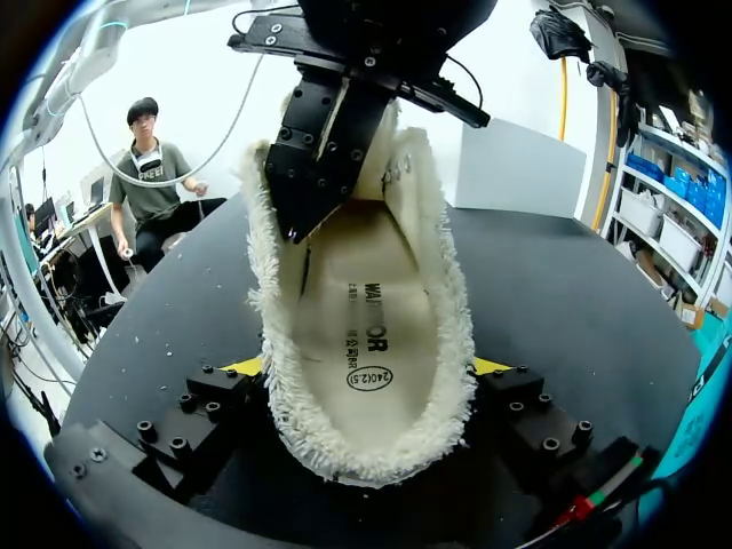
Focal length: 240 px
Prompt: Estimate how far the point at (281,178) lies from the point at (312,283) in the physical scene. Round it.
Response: Estimated: 6 cm.

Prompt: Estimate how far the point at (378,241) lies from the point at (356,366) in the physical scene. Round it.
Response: Estimated: 8 cm.

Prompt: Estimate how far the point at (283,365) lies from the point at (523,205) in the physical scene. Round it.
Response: Estimated: 40 cm.

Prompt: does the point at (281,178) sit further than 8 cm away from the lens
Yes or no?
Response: Yes

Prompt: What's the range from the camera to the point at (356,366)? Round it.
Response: Approximately 10 cm.

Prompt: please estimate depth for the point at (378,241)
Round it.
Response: Roughly 14 cm from the viewpoint.

